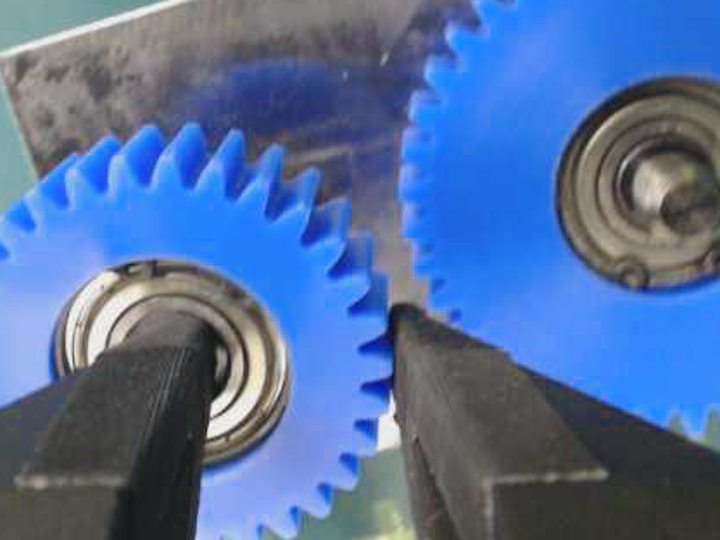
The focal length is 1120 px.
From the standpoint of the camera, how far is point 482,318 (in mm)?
182

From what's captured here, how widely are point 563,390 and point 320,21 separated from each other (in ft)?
0.382

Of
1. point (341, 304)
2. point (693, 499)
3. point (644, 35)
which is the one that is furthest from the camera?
point (644, 35)

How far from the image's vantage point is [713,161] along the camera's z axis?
6.93 inches

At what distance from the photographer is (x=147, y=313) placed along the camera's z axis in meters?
0.153

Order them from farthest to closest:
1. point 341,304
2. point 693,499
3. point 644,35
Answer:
point 644,35 > point 341,304 > point 693,499

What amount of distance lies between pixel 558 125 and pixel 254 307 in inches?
2.23

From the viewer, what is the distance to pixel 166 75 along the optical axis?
0.216m

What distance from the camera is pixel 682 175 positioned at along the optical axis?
16.7 centimetres

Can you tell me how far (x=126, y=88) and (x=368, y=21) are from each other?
0.048m

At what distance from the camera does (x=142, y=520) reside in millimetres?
102

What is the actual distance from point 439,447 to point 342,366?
3.4 cm

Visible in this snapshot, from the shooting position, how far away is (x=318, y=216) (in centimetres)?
15.5

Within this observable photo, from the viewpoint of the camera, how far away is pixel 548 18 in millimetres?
170

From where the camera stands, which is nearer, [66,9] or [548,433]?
[548,433]

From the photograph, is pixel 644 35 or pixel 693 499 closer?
pixel 693 499

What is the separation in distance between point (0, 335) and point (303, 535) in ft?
0.424

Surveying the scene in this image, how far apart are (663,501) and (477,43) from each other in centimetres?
9.8

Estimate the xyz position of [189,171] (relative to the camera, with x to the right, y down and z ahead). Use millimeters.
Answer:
(-23, -13, 149)

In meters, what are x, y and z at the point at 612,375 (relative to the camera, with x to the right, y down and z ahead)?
(0.041, 0.017, 0.184)

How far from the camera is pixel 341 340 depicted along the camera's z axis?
15.1 cm

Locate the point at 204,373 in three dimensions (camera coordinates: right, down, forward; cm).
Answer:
(-1.9, 1.3, 13.6)

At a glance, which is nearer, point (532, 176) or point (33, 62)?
point (532, 176)
